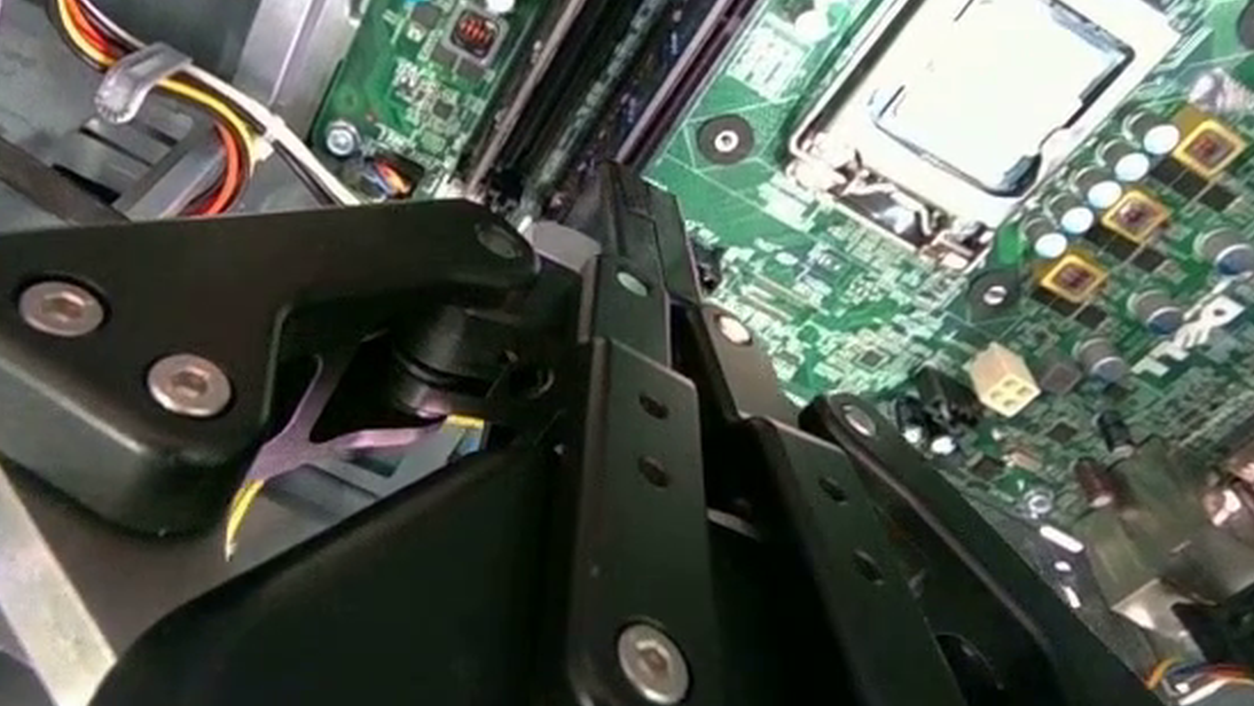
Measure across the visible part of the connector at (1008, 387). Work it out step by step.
Real span ≈ 1.6 cm
Opposite edges: (976, 355), (1026, 405)
Span in the image = √((1026 - 976)² + (405 - 355)²) = 71 px
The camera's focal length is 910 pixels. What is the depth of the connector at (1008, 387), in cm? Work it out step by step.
Distance = focal length × real span / span in the image = 910 × 1.6 / 71 = 20.5 cm
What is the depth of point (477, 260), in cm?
11.3
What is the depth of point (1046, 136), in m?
0.18
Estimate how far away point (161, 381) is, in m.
0.07
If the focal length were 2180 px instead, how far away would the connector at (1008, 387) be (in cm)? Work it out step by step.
Distance = focal length × real span / span in the image = 2180 × 1.6 / 71 = 49.1 cm
